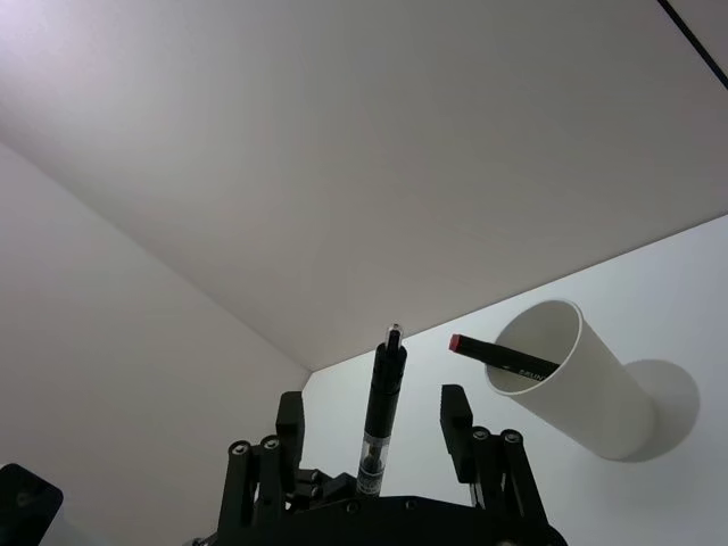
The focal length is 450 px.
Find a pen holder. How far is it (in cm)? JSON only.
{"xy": [589, 398], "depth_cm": 30.7}
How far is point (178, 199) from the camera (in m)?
0.788
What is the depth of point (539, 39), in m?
0.383
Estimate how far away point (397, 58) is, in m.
0.449
